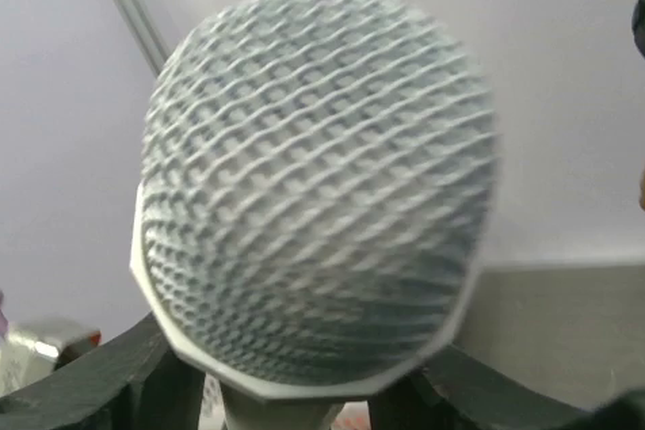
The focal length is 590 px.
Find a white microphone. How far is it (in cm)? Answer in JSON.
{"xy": [316, 189], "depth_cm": 7.0}
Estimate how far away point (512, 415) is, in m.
0.069
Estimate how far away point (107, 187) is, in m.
0.858
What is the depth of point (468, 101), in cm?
7.2
